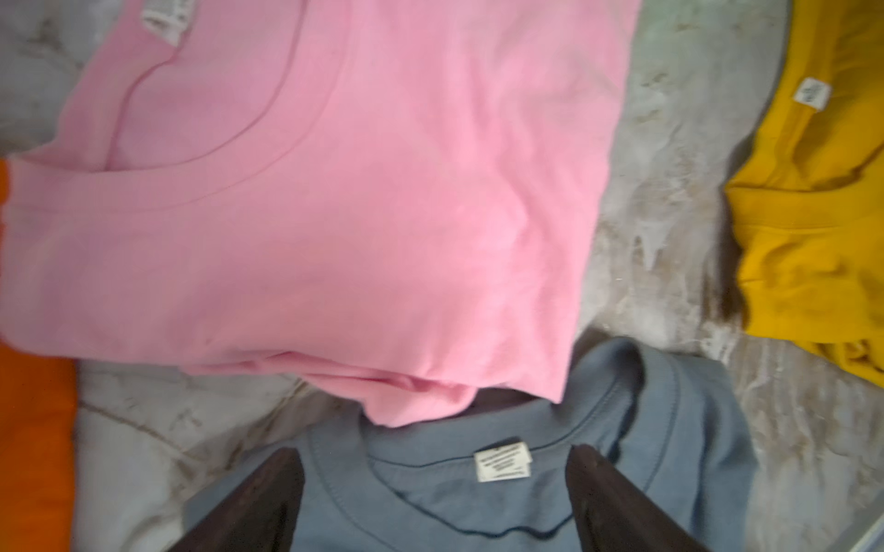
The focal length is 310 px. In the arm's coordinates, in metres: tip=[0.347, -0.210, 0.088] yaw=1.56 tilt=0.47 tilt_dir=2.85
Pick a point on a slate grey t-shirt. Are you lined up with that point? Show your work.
Slate grey t-shirt: at (478, 506)
Going straight down, the gripper lands at: (421, 393)
Gap right in the picture ≈ 0.031 m
Gap up in the picture ≈ -0.059 m
Picture right, in the arm's axes = (cos(yaw), sin(yaw)) = (cos(1.56), sin(1.56)) = (0.011, 1.000)
Picture up, in the arm's axes = (-sin(yaw), cos(yaw)) = (-1.000, 0.011)
Move = gap right × picture right + gap up × picture up = 0.031 × (0.011, 1.000) + (-0.059) × (-1.000, 0.011) = (0.059, 0.030) m
Goal = tip + move = (0.347, -0.210) + (0.059, 0.030) = (0.406, -0.180) m
Distance to move = √(0.059² + 0.030²) = 0.066 m
Lined up (within 0.02 m)? 0.066 ≥ 0.02, so no
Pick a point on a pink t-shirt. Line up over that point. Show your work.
Pink t-shirt: at (335, 190)
Going straight down, the gripper lands at: (421, 393)
Gap right in the picture ≈ -0.039 m
Gap up in the picture ≈ 0.091 m
Picture right, in the arm's axes = (cos(yaw), sin(yaw)) = (cos(1.56), sin(1.56)) = (0.011, 1.000)
Picture up, in the arm's axes = (-sin(yaw), cos(yaw)) = (-1.000, 0.011)
Move = gap right × picture right + gap up × picture up = -0.039 × (0.011, 1.000) + 0.091 × (-1.000, 0.011) = (-0.091, -0.038) m
Goal = tip + move = (0.347, -0.210) + (-0.091, -0.038) = (0.256, -0.248) m
Distance to move = √((-0.091)² + (-0.038)²) = 0.099 m
Lined up before moving (within 0.02 m)? 0.099 ≥ 0.02, so no
